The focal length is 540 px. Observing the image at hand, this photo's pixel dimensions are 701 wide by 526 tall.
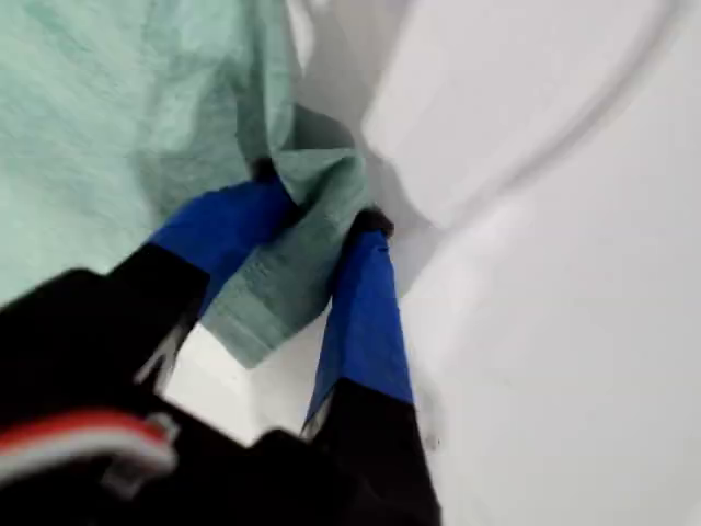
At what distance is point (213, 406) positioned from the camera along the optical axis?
11.11 inches

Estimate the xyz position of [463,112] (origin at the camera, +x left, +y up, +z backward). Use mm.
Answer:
(-35, 46, -163)

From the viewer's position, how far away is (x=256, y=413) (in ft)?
0.908

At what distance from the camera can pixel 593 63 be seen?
148mm

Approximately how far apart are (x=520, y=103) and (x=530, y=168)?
2.1 cm

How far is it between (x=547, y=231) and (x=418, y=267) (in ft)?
0.152

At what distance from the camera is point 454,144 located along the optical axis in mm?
170

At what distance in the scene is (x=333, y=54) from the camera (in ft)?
0.537

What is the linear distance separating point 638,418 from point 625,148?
0.116m

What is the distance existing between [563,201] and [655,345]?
0.224 ft

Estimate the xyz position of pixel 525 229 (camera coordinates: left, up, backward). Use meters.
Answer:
(-0.059, 0.011, -0.180)

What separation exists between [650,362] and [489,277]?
6.7 centimetres

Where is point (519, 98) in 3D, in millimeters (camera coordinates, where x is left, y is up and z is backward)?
(-50, 48, -157)

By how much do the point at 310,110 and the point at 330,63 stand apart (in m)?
0.017

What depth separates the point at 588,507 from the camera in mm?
253

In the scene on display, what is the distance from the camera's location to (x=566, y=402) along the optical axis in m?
0.219

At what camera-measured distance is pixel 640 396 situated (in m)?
0.209

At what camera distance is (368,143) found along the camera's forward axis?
176mm

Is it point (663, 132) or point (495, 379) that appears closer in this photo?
point (663, 132)
